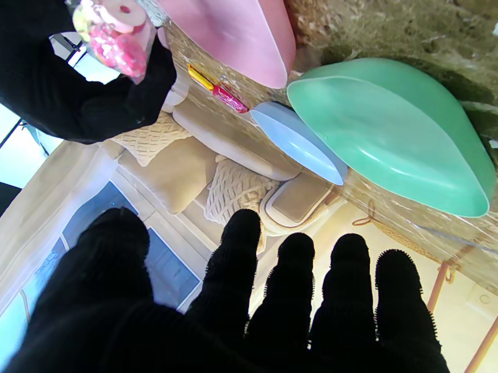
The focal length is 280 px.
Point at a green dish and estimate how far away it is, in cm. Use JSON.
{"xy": [387, 118], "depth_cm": 18.4}
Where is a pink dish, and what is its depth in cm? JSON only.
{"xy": [239, 30], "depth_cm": 20.6}
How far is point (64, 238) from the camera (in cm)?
87.8
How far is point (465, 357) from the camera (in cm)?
46.2
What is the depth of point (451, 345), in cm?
47.5
